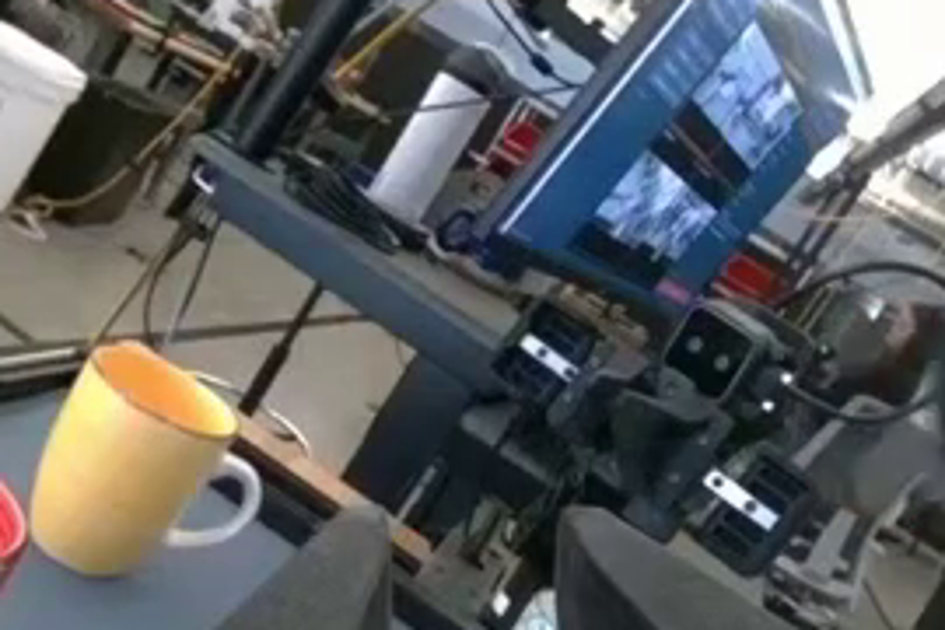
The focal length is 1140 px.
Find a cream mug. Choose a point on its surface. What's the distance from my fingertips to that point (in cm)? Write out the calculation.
Where the fingertips would meet: at (479, 555), depth: about 11.0 cm
Cream mug: at (134, 456), depth: about 57.0 cm
Forward = object depth - fingertip depth = 57.0 - 11.0 = 46.0 cm
Right of the fingertips: about -13.0 cm
Down from the fingertips: about 3.1 cm
Distance = sqrt(forward^2 + right^2 + down^2) = sqrt(46.0^2 + (-13.0)^2 + 3.1^2) = 47.9 cm
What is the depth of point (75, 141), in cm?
491.8
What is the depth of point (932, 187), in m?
5.15
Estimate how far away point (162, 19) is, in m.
5.20
